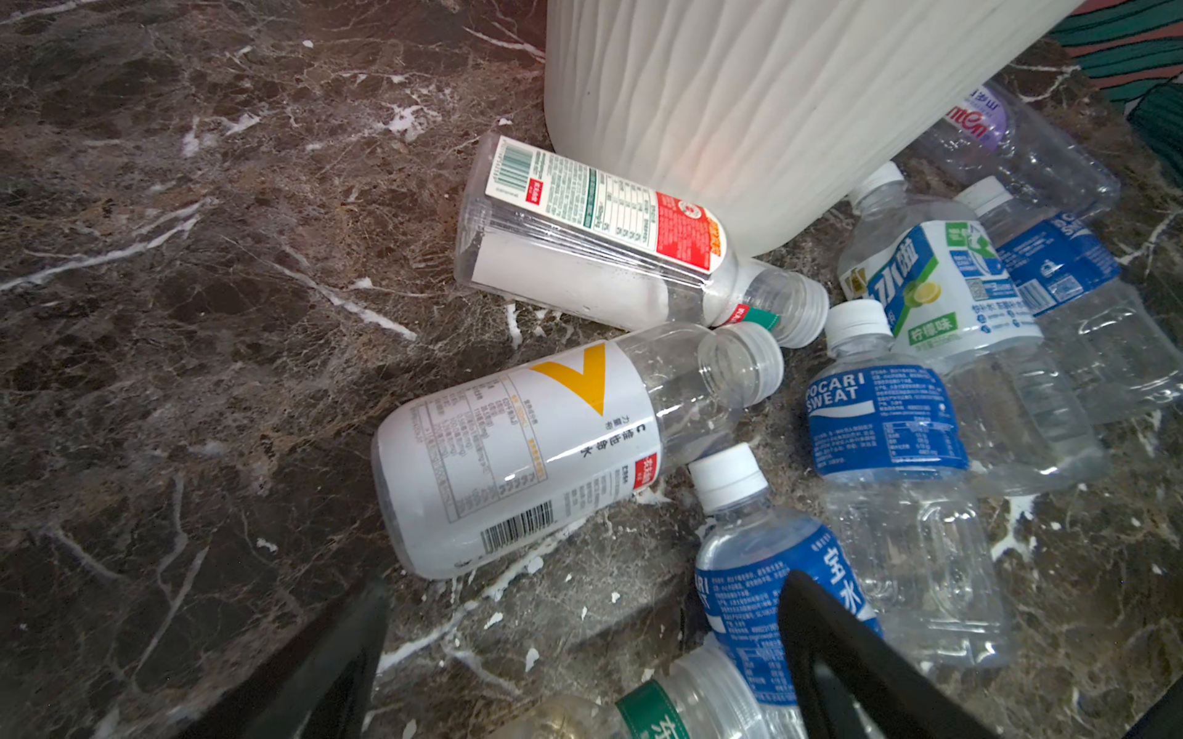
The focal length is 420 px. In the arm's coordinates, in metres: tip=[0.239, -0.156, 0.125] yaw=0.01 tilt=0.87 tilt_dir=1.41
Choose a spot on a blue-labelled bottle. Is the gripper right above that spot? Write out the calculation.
Blue-labelled bottle: pixel (889, 452)
Spot straight below the gripper: (529, 565)
Offset right in the image: about 0.158 m
Offset up in the image: about 0.042 m
Image right, in the arm's axes = (cos(yaw), sin(yaw)) = (cos(0.01), sin(0.01)) = (1.000, 0.010)
Image up, in the arm's axes = (-sin(yaw), cos(yaw)) = (-0.010, 1.000)
Move = offset right * image right + offset up * image up = 0.158 * (1.000, 0.010) + 0.042 * (-0.010, 1.000) = (0.158, 0.044) m
Target = tip + move = (0.239, -0.156) + (0.158, 0.044) = (0.397, -0.112) m
Distance to move = sqrt(0.158^2 + 0.044^2) = 0.164 m
Lined up (within 0.02 m)? 0.164 >= 0.02, so no
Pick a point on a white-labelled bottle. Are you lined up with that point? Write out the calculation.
White-labelled bottle: pixel (573, 239)
Spot straight below the gripper: (529, 565)
Offset right in the image: about 0.008 m
Offset up in the image: about 0.126 m
Image right, in the arm's axes = (cos(yaw), sin(yaw)) = (cos(0.01), sin(0.01)) = (1.000, 0.010)
Image up, in the arm's axes = (-sin(yaw), cos(yaw)) = (-0.010, 1.000)
Move = offset right * image right + offset up * image up = 0.008 * (1.000, 0.010) + 0.126 * (-0.010, 1.000) = (0.007, 0.126) m
Target = tip + move = (0.239, -0.156) + (0.007, 0.126) = (0.246, -0.030) m
Distance to move = sqrt(0.007^2 + 0.126^2) = 0.126 m
Lined up (within 0.02 m)? 0.126 >= 0.02, so no
